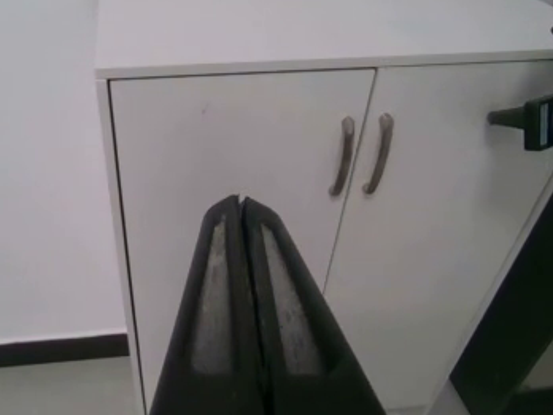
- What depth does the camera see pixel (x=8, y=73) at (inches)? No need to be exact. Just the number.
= 25
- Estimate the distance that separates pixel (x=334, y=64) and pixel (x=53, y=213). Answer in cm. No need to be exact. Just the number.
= 54
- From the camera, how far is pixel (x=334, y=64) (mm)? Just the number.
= 458
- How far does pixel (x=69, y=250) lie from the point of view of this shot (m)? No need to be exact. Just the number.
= 0.84
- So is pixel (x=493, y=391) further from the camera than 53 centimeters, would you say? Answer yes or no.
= Yes
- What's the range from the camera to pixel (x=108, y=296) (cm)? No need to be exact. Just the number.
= 93
